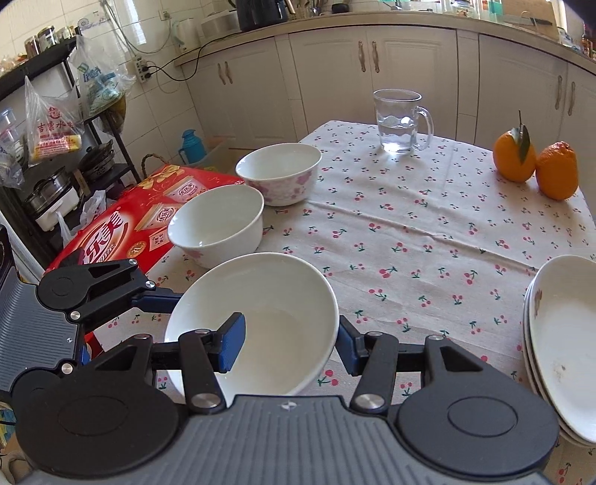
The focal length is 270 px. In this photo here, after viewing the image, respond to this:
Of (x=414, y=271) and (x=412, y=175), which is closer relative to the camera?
(x=414, y=271)

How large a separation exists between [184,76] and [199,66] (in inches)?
6.18

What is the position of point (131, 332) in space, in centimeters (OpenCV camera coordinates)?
(-16.9, 8.1, 25.7)

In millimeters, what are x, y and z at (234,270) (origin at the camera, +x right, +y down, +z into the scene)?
(-34, 8, 169)

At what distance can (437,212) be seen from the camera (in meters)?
0.301

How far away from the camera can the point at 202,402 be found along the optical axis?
2.20 inches

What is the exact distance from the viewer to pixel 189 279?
296 millimetres

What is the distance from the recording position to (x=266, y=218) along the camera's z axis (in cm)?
34.7

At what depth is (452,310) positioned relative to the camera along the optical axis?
212 mm

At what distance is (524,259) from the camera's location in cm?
22.5

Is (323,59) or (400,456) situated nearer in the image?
(400,456)

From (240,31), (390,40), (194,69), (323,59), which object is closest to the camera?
(390,40)

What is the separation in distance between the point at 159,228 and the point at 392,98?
1.481 ft

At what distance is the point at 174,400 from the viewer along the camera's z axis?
196mm

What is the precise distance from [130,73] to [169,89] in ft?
1.000

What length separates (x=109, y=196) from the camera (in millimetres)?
1242

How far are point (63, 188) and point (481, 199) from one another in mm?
1355

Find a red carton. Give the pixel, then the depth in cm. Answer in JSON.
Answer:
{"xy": [123, 220], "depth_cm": 49.3}

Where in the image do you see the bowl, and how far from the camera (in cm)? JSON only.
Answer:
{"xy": [261, 295], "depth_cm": 17.0}
